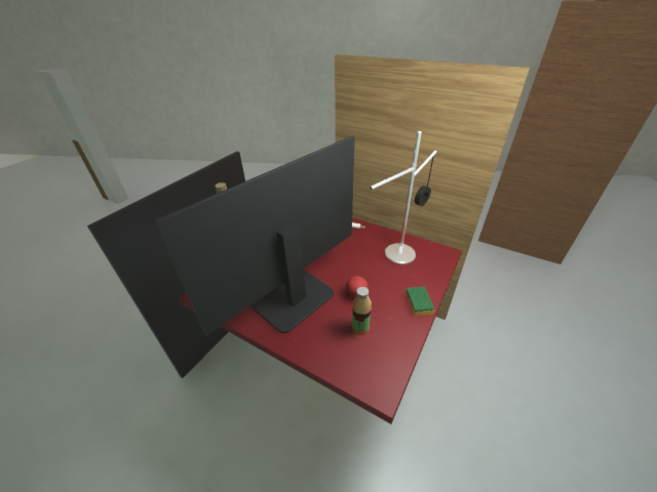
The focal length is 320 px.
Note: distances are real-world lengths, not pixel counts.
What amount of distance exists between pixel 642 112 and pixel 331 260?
1.79 meters

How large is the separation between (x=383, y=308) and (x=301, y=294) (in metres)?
0.25

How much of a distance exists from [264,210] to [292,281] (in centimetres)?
24.3

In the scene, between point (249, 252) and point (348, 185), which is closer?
point (249, 252)

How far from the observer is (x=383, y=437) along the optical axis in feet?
4.58

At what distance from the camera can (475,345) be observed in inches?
68.53

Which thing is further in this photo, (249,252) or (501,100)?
(501,100)

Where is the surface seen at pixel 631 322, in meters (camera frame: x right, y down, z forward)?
(1.763, 0.444, 1.838)

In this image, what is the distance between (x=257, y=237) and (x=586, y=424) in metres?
1.70

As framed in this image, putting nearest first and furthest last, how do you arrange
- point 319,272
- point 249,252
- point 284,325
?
point 249,252, point 284,325, point 319,272

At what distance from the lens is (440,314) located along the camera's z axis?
1.87 m

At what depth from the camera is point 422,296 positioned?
95.0 cm

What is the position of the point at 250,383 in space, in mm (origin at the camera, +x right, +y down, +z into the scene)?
(-392, 699, 1600)

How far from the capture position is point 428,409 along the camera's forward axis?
148.4 centimetres

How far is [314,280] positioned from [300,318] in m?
0.16

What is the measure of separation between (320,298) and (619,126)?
1881mm

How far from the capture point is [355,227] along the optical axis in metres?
1.26

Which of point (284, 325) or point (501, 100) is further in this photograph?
point (501, 100)

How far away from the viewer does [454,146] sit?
1.30 m

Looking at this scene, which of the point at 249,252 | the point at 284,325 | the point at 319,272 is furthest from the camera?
the point at 319,272

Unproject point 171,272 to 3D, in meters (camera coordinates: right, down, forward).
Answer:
(-0.674, 0.113, 1.363)

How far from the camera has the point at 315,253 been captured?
3.163ft

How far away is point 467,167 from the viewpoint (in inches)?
52.05
